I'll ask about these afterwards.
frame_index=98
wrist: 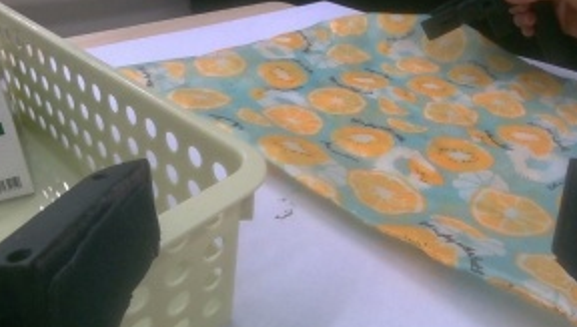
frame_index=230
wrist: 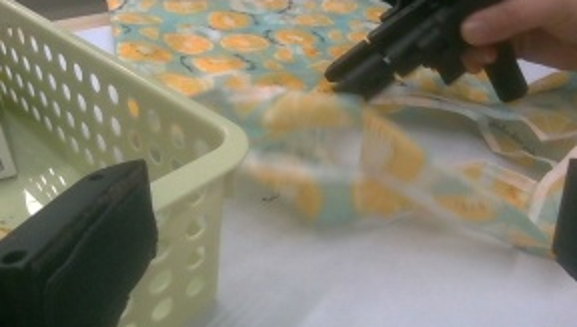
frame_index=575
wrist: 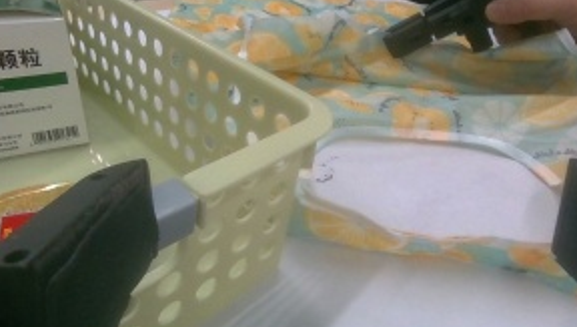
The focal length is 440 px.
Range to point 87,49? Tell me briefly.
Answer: Maybe 28.0 cm.
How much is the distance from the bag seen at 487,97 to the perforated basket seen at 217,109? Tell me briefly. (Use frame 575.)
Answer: Best guess: 24.4 cm.
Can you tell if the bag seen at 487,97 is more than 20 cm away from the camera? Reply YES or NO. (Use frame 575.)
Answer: YES
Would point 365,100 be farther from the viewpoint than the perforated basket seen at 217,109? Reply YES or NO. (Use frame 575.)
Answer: YES
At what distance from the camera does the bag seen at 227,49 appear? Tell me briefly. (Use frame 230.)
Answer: I'd estimate 41.1 cm.
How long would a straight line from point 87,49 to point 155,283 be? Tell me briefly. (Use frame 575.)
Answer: 20.1 cm or so.
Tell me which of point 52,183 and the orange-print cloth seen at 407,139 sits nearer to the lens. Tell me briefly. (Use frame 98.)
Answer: Point 52,183 is the nearer one.
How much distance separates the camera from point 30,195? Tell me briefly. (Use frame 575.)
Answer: Close to 18.6 cm.
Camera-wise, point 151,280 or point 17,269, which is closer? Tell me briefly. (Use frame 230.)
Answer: I'd say point 17,269.
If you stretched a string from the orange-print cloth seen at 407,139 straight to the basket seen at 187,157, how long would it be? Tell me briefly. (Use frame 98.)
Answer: It comes to 20.4 cm.
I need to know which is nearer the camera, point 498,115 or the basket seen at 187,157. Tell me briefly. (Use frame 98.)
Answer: The basket seen at 187,157 is nearer.
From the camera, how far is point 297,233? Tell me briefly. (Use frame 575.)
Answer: 22.1 cm or so.
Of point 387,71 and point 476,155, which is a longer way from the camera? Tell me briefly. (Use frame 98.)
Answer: Point 387,71, it's more distant.
